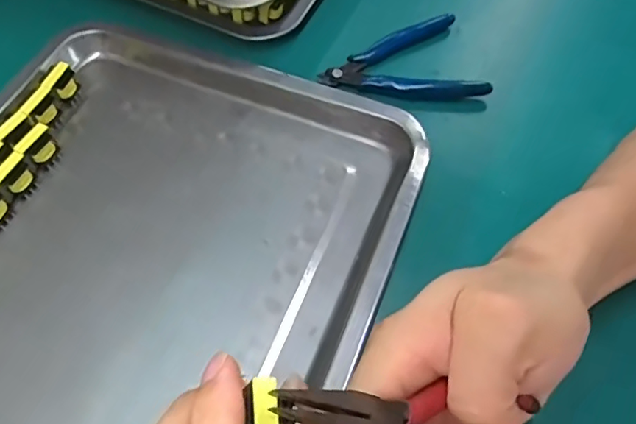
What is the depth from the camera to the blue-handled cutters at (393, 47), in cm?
40.8
